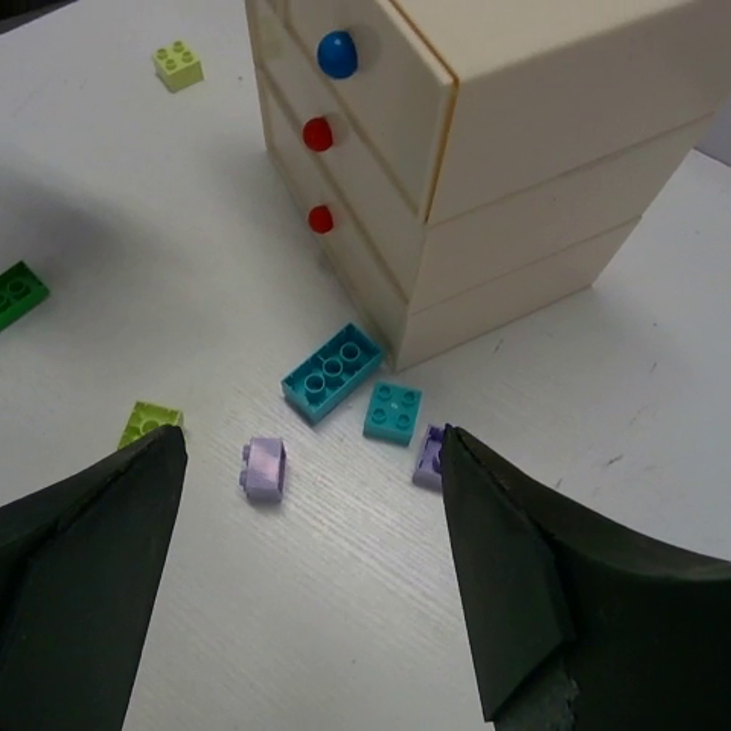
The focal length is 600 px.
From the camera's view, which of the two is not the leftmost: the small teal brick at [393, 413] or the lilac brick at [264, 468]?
The small teal brick.
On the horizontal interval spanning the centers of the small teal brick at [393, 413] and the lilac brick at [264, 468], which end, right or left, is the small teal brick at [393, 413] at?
Right.
